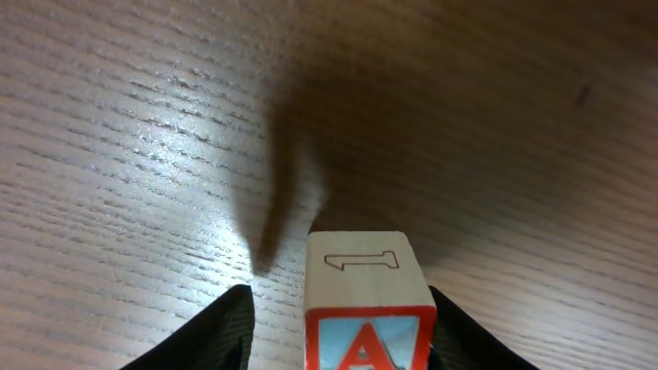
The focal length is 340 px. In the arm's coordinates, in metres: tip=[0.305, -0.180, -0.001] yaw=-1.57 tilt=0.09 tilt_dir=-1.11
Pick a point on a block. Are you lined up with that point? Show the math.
Block: at (368, 302)
Where the gripper would land: (328, 303)
Offset right in the image ≈ 0.008 m
Offset up in the image ≈ 0.016 m
Image right, in the arm's axes = (cos(yaw), sin(yaw)) = (cos(-1.57), sin(-1.57)) = (0.001, -1.000)
Image up, in the arm's axes = (-sin(yaw), cos(yaw)) = (1.000, 0.001)
Move = offset right × image right + offset up × image up = 0.008 × (0.001, -1.000) + 0.016 × (1.000, 0.001) = (0.016, -0.008) m
Goal = tip + move = (0.305, -0.180) + (0.016, -0.008) = (0.321, -0.188) m
Length of the move = √(0.016² + (-0.008)²) = 0.018 m
Lined up (within 0.02 m)? 0.018 < 0.02, so yes
